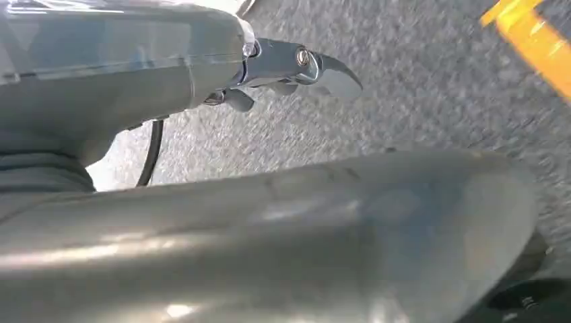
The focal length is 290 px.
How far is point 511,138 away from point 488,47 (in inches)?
6.03

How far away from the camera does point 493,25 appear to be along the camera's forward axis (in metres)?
0.459

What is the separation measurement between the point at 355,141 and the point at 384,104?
101 millimetres

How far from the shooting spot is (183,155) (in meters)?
1.099

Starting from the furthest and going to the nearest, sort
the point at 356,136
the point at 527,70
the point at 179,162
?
the point at 179,162
the point at 356,136
the point at 527,70

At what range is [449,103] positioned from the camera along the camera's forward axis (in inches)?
20.15

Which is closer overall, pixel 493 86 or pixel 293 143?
pixel 493 86

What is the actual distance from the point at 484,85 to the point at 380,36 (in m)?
0.217

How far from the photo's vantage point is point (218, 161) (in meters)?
0.964

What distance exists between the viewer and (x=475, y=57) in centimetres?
48.0

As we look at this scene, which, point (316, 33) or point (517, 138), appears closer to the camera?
point (517, 138)

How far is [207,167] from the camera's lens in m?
1.006

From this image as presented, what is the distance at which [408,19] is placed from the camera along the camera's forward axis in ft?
1.780

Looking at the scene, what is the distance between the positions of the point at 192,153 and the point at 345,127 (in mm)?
638

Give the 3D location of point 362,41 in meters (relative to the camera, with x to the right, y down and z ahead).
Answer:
(0.153, -0.257, 0.605)

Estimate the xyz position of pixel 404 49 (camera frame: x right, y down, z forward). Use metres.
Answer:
(0.220, -0.219, 0.553)

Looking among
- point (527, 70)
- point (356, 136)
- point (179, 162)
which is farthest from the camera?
point (179, 162)

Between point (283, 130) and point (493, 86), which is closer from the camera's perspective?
point (493, 86)

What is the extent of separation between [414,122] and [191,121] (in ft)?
2.548

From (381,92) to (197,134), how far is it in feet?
2.226

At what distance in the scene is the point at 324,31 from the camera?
0.659 metres

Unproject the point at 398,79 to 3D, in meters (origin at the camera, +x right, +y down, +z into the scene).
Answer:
(0.214, -0.164, 0.564)

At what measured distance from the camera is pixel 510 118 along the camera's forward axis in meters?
0.458
